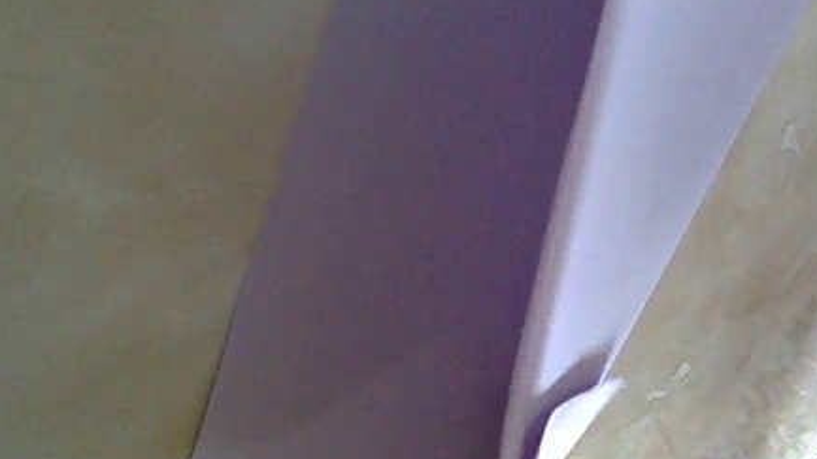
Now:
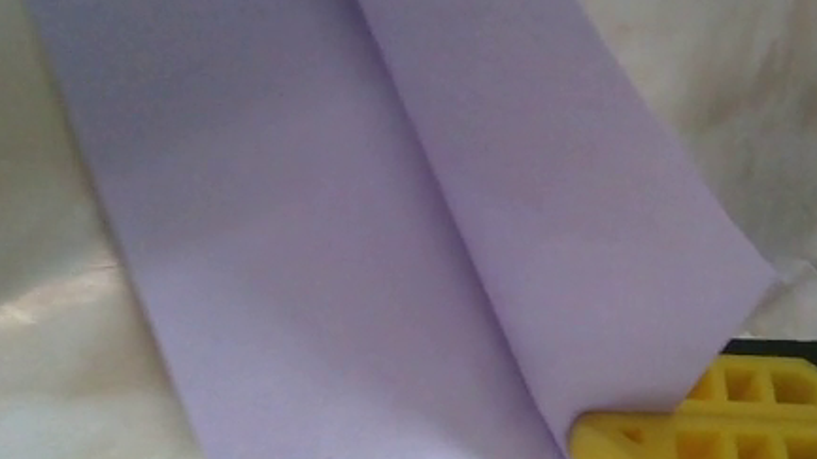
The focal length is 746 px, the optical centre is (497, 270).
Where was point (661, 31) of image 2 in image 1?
[757, 224]
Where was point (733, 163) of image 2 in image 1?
[738, 353]
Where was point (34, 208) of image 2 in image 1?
[210, 249]
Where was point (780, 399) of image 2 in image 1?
out of view
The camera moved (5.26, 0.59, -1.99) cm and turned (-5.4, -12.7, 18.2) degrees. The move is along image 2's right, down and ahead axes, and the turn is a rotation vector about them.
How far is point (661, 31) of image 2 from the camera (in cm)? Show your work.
In image 1: (757, 224)
Lens distortion: small
With the camera's turn undone = (757, 224) rotated by (5.4, 12.7, -18.2) degrees = (921, 27)
Shift in x = 921 − 661 = 260 px
Pixels from centre = 921 − 497 = 424 px
Depth = (focal length × move right − pixels from centre × move ahead) / shift = (746 × 5.26 − 424 × (-1.99)) / 260 = (3923.96 − (-843.76)) / 260 = 4767.72 / 260 = 18.3 cm
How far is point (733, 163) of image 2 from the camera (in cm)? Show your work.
In image 1: (738, 353)
Lens distortion: small
With the camera's turn undone = (738, 353) rotated by (5.4, 12.7, -18.2) degrees = (940, 173)
Shift in x = 940 − 733 = 207 px
Pixels from centre = 940 − 497 = 443 px
Depth = (focal length × move right − pixels from centre × move ahead) / shift = (746 × 5.26 − 443 × (-1.99)) / 207 = (3923.96 − (-881.57)) / 207 = 4805.53 / 207 = 23.2 cm
